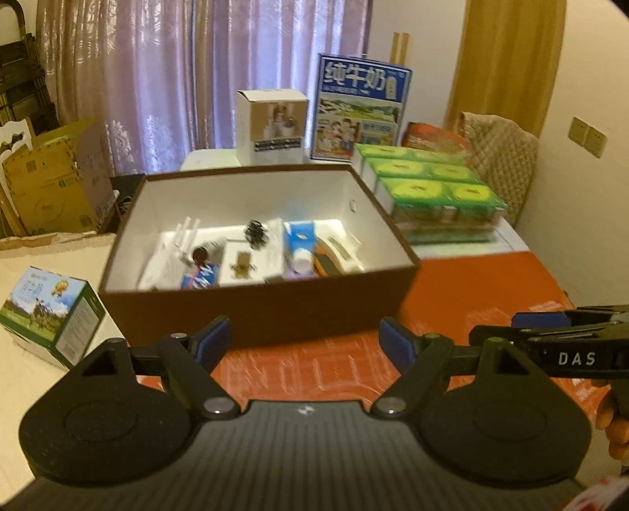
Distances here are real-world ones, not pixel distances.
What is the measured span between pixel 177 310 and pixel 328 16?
152.8cm

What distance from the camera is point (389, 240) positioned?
0.37m

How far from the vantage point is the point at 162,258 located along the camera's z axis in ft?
1.20

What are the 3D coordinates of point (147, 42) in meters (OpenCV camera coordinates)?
(-0.819, -1.070, 1.061)

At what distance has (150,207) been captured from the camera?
1.411 feet

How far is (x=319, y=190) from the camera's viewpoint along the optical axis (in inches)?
19.57

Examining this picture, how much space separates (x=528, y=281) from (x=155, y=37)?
5.826ft

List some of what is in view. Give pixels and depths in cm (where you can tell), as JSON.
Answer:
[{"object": "open brown box", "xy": [260, 307], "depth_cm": 28.7}, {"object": "smaller white-and-brown carton", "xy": [271, 126], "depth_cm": 58.3}, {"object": "small dark-capped bottle", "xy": [203, 254], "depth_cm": 38.5}, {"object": "small green-and-blue box", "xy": [51, 315]}, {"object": "blue-and-red pack", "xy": [201, 277], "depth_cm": 37.4}, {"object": "coiled black cable", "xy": [256, 232]}]

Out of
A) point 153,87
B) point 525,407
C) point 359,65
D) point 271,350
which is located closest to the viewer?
point 525,407

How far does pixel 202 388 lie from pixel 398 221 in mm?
449

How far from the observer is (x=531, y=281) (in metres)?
0.47

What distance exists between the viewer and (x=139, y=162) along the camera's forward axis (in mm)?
1515

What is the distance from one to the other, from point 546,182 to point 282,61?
1354 millimetres

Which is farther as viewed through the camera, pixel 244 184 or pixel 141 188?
pixel 244 184

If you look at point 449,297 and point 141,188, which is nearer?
point 141,188

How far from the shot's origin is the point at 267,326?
313 millimetres

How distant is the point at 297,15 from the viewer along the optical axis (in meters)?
1.12

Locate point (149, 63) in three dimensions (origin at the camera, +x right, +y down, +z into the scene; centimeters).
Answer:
(-82.2, -97.5, 114.9)
